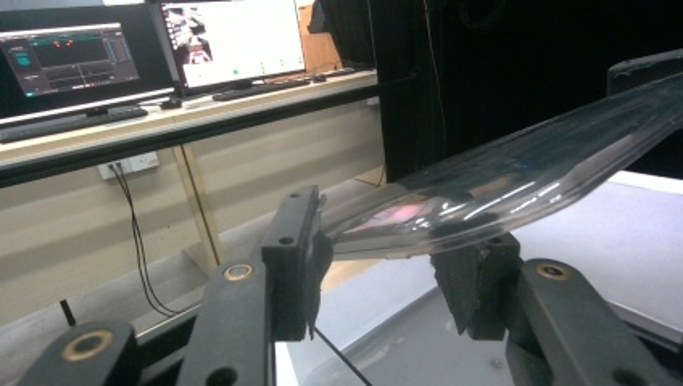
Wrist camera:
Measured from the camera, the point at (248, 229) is 1673 mm away.
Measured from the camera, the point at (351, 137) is 1727 mm away.
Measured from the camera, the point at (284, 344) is 271 mm away.
